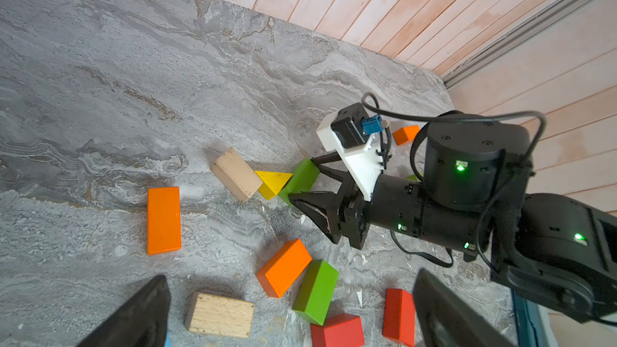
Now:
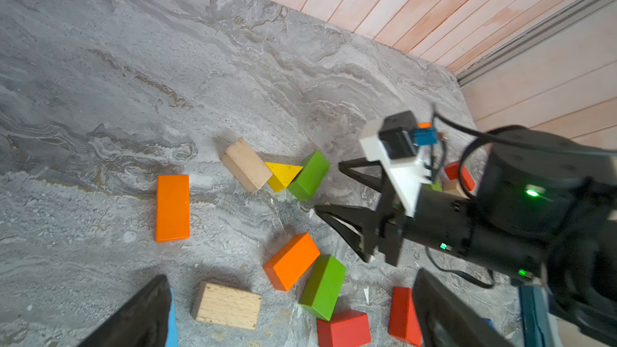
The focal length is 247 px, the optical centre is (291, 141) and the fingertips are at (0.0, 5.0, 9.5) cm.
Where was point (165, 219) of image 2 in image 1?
[156, 232]
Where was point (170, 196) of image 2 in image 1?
[160, 208]
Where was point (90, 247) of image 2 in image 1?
[82, 263]
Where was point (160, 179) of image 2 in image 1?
[151, 191]
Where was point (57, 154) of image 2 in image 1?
[47, 171]
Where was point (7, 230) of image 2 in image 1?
out of view
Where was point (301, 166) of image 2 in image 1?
[291, 173]
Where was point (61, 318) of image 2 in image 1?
[52, 336]
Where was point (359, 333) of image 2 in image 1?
[353, 336]
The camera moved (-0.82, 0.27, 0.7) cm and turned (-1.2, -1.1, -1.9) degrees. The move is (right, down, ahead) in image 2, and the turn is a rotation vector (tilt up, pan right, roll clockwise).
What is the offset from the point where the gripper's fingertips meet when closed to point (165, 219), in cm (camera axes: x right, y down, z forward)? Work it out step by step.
Match in image 1: (156, 232)
Lens distortion: small
Corrected for the turn = (156, 232) rotated by (1.2, 1.1, 1.9) degrees = (160, 221)
Parallax in x = 160 - 165 = -5 px, too small to triangulate
Depth by eye ~ 23.3 cm
Right of the camera ~ -11.9 cm
Down from the camera ~ 6.9 cm
From the fingertips = (right, down, depth) - fingertips = (-11.9, 6.9, 23.3) - (0.0, 5.0, 9.5) = (-11.9, 1.9, 13.8) cm
Between the fingers? no
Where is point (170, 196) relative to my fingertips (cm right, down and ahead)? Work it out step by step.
Match in image 1: (160, 208)
Lens distortion: small
Corrected for the turn = (160, 208) rotated by (1.2, 1.1, 1.9) degrees = (165, 198)
Parallax in x = 165 - 170 = -5 px, too small to triangulate
Depth by eye ~ 24.1 cm
Right of the camera ~ -11.8 cm
Down from the camera ~ 5.0 cm
From the fingertips = (right, down, depth) - fingertips = (-11.8, 5.0, 24.1) - (0.0, 5.0, 9.5) = (-11.8, 0.0, 14.6) cm
Between the fingers? no
